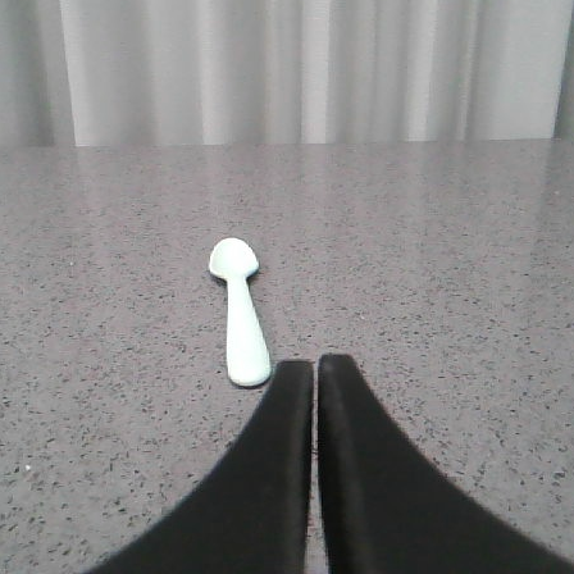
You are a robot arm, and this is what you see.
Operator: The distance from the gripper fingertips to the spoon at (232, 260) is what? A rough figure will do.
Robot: 308 mm
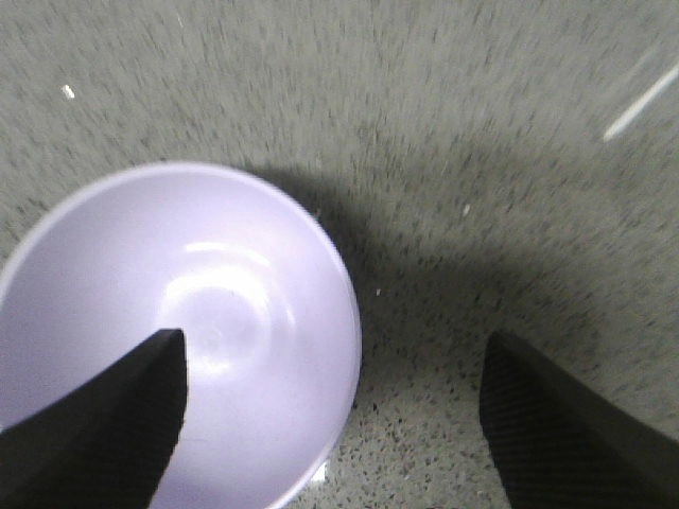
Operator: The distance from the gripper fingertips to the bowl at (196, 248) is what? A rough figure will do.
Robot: 131 mm
